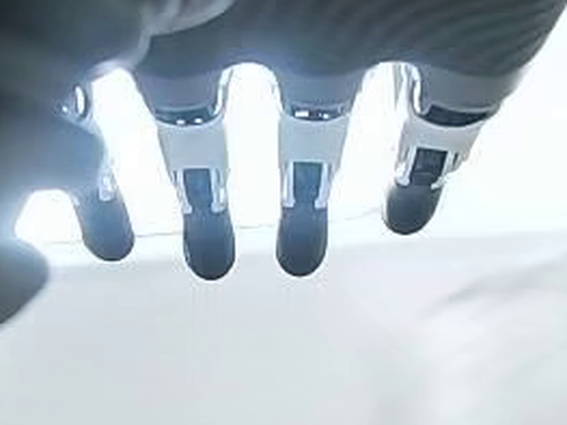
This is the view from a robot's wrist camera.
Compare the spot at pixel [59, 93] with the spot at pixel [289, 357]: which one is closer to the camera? spot at pixel [59, 93]
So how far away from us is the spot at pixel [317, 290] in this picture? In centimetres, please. 71.7
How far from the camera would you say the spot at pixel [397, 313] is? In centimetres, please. 68.9
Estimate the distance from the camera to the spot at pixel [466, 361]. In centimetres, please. 65.0
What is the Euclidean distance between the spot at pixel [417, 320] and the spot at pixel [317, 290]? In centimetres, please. 10.7
